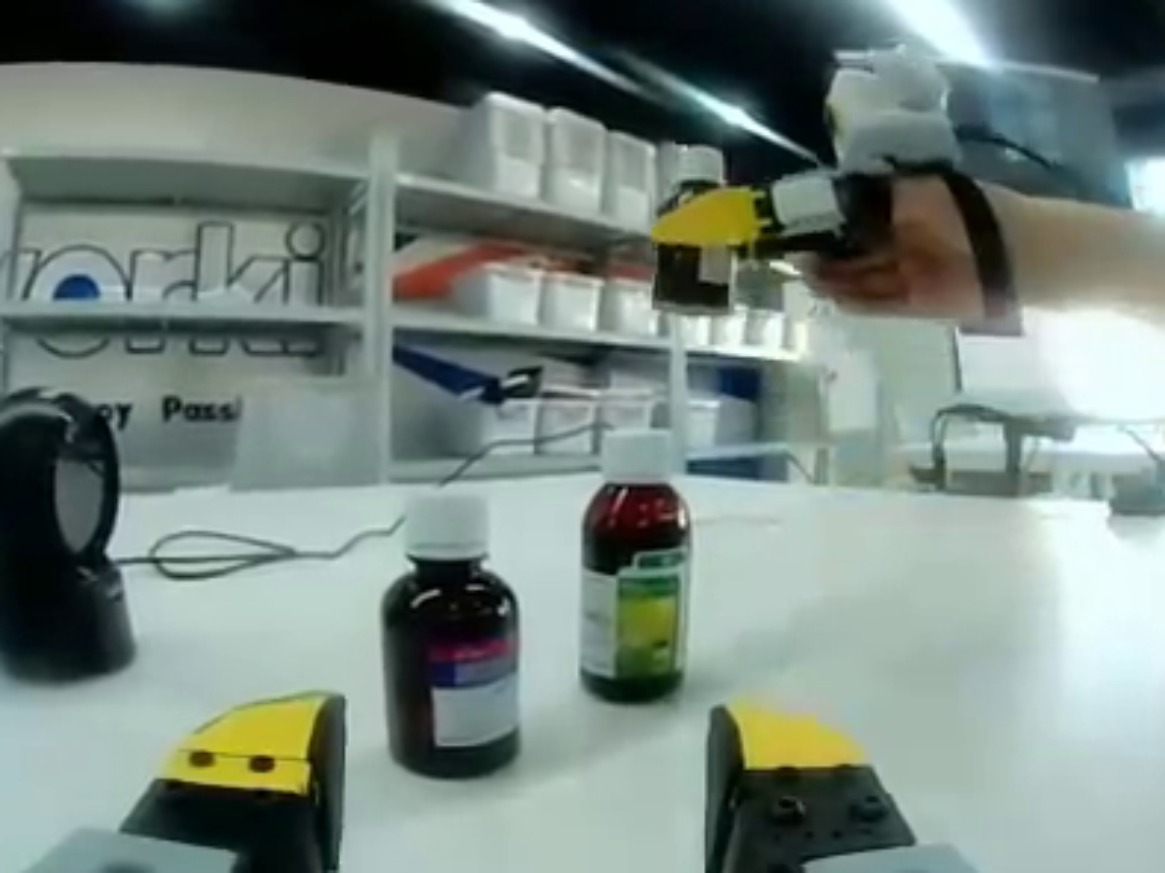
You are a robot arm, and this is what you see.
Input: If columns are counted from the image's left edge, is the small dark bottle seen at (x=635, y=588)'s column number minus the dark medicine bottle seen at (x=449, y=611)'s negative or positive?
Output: Positive.
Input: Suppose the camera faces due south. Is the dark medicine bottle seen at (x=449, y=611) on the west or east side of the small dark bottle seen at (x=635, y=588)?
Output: East.
